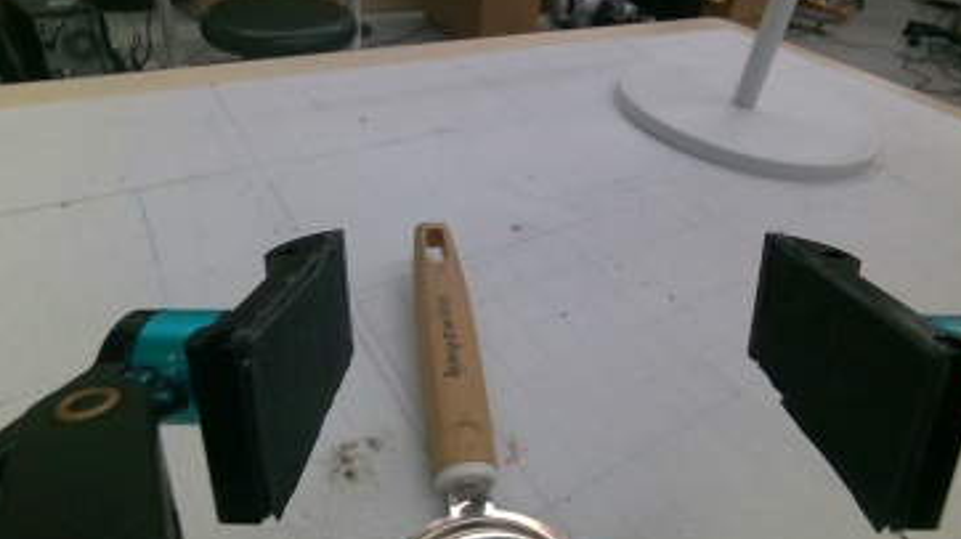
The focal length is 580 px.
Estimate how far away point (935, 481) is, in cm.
6.7
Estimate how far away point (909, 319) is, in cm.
7.1
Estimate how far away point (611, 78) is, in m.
0.522
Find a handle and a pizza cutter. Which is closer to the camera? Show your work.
Handle: pixel (455, 399), depth: about 19.9 cm
Pizza cutter: pixel (479, 532), depth: about 17.9 cm
Compare the depths: 17.9 < 19.9
Closer to the camera: pizza cutter
